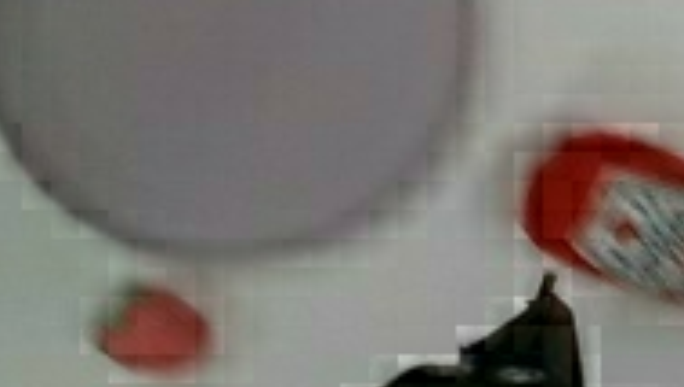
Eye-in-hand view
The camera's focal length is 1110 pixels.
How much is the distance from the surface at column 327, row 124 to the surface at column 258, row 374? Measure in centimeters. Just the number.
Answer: 12.9
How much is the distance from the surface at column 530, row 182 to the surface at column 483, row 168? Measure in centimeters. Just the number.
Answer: 2.5
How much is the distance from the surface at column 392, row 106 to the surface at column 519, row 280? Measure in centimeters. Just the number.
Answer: 10.8
